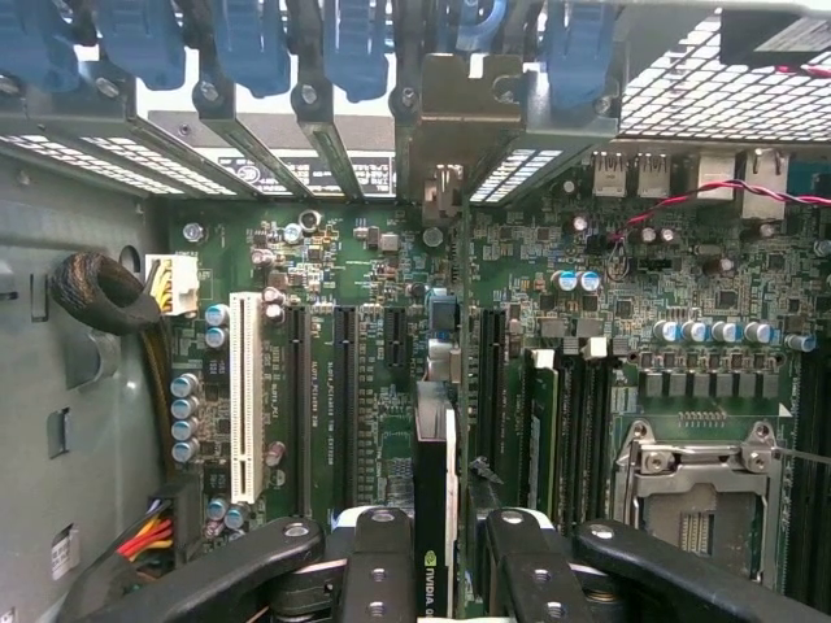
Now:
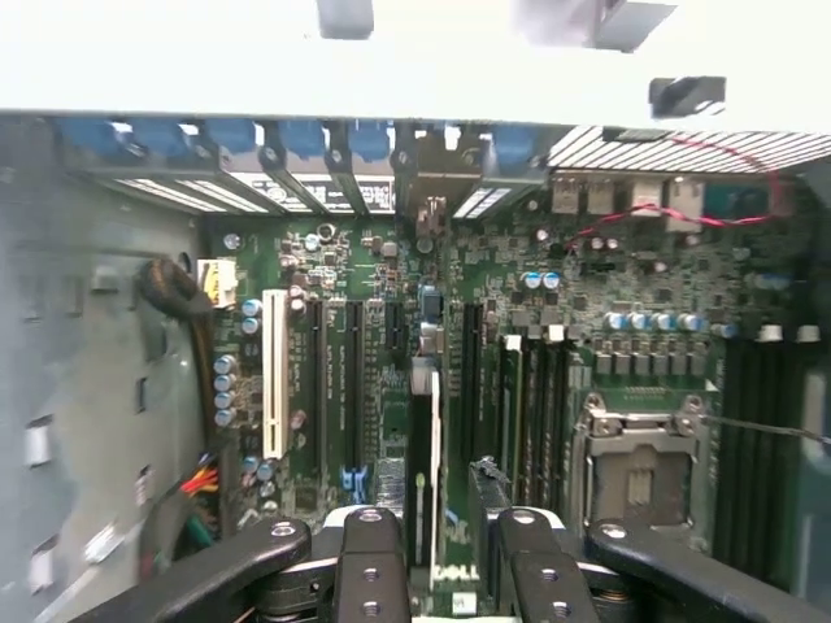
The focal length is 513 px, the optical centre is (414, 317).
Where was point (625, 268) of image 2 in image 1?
[680, 265]
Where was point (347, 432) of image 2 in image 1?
[336, 469]
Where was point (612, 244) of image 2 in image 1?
[667, 236]
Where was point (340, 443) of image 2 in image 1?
[328, 482]
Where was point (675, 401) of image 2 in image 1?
[741, 430]
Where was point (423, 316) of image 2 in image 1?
[432, 327]
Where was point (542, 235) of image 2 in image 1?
[579, 224]
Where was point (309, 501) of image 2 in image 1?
hidden
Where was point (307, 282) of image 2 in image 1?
[286, 283]
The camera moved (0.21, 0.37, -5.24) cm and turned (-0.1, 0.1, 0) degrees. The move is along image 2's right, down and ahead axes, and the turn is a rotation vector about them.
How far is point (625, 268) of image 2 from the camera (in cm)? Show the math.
Same point in image 1: (680, 265)
Lens distortion: small
Corrected for the turn = (680, 265) rotated by (0.1, -0.1, 0) degrees = (679, 264)
Shift in x = 679 - 625 = 54 px
Pixels from centre = 679 - 414 = 265 px
Depth = (focal length × move right - pixels from centre × move ahead) / shift = (513 × 0.21 - 265 × (-5.24)) / 54 = (107.73 - (-1388.6)) / 54 = 1496.33 / 54 = 27.7 cm
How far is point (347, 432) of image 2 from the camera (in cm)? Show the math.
Same point in image 1: (336, 469)
Lens distortion: small
Corrected for the turn = (336, 469) rotated by (0.1, -0.1, 0) degrees = (335, 468)
Shift in y = 468 - 432 = 36 px
Pixels from centre = 468 - 317 = 151 px
Depth = (focal length × move down - pixels from centre × move ahead) / shift = (513 × 0.37 - 151 × (-5.24)) / 36 = (189.81 - (-791.24)) / 36 = 981.05 / 36 = 27.3 cm
